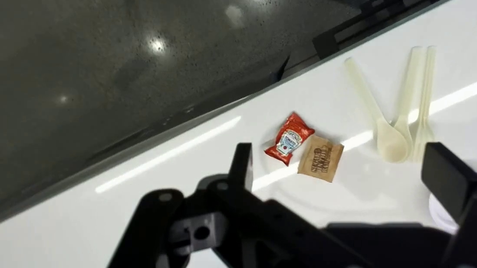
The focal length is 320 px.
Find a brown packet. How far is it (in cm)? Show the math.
Location: (321, 159)
Edge pixels: (303, 153), (337, 164)
Size in the image = √((337 - 303)² + (164 - 153)²) = 36 px
Real size ≈ 4.7 cm
Depth = focal length · real size / size in the image = 320 · 4.7 / 36 = 41.8 cm
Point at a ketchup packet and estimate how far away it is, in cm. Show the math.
Location: (290, 140)
Edge pixels: (274, 158), (304, 121)
Size in the image = √((304 - 274)² + (158 - 121)²) = 48 px
Real size ≈ 6.2 cm
Depth = focal length · real size / size in the image = 320 · 6.2 / 48 = 41.3 cm
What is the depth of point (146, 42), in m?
1.261
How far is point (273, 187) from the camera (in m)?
0.442
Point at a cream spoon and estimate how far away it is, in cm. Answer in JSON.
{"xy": [393, 144], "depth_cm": 40.6}
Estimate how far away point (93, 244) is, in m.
0.484
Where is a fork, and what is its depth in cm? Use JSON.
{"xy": [424, 129], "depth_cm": 40.0}
